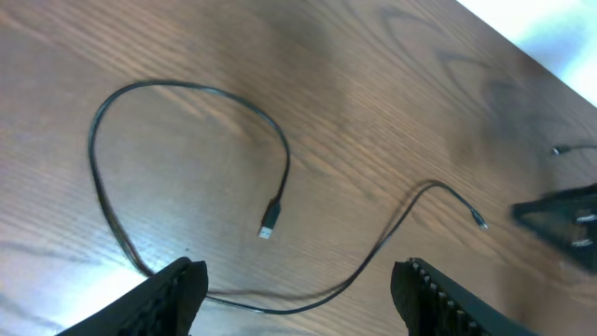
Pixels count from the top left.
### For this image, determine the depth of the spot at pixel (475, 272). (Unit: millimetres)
about 452 mm

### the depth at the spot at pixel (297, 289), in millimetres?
about 366 mm

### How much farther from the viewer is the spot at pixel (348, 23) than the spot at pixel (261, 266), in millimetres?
about 56 mm

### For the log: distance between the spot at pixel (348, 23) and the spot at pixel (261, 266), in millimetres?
about 336 mm

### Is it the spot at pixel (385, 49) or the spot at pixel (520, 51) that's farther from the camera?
the spot at pixel (520, 51)

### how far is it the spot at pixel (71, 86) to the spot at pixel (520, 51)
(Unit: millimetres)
about 654 mm

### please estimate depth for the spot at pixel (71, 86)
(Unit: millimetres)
about 306 mm

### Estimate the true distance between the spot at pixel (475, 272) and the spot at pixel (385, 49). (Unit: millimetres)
about 354 mm

